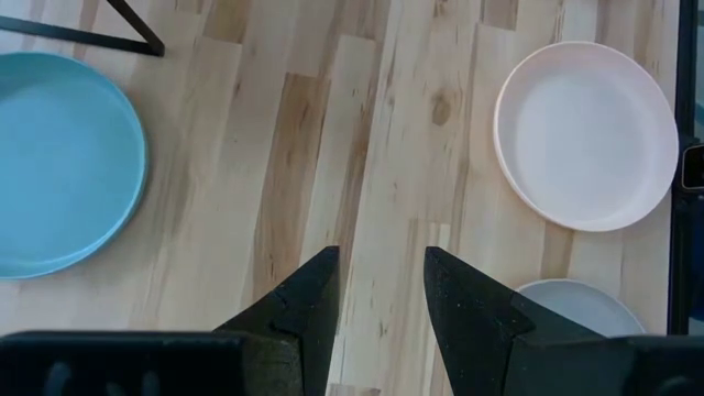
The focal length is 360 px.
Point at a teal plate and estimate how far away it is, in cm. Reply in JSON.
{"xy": [72, 135], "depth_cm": 30.7}
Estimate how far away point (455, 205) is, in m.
0.34
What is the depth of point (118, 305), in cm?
29.7
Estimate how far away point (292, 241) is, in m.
0.32
